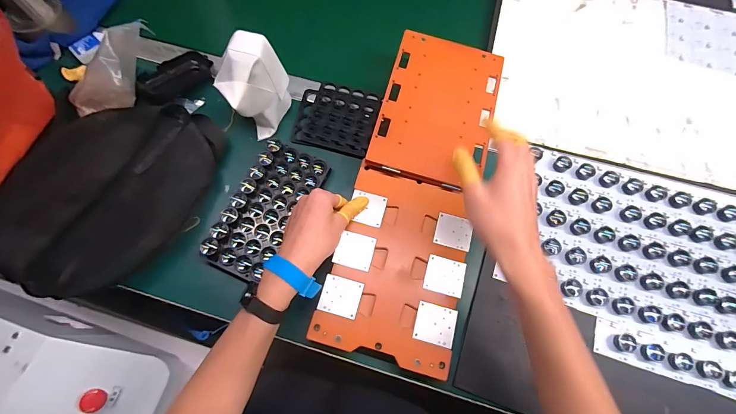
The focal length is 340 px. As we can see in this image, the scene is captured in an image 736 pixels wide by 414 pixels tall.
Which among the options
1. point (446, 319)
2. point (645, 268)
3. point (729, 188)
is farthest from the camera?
point (729, 188)

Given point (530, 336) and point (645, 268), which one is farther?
point (645, 268)

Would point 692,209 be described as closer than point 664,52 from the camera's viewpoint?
Yes

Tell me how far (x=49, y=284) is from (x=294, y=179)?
12.92 inches

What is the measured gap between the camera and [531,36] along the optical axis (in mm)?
599

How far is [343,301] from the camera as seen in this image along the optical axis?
1.375 feet

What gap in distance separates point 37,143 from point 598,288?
2.545 feet

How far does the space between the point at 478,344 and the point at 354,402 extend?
9.23 inches

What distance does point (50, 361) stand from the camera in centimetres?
44.0

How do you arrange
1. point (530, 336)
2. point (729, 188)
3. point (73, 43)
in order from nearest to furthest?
point (530, 336) → point (729, 188) → point (73, 43)

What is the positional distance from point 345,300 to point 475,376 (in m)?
0.185

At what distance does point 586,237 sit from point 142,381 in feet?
2.225

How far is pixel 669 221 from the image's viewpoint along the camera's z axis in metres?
0.477

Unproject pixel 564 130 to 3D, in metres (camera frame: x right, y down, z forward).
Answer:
(0.308, -0.120, 0.536)

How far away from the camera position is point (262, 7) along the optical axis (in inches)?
33.83

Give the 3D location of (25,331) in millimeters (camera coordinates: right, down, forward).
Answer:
(-442, 161, 442)

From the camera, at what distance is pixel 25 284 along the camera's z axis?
16.36 inches

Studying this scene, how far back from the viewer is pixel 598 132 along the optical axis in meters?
0.534

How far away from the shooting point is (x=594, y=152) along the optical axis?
519 mm

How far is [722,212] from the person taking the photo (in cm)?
48.3

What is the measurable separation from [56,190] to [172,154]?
148 mm

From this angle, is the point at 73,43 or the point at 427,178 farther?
the point at 73,43

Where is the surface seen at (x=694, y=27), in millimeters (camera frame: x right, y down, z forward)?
(580, -318, 608)
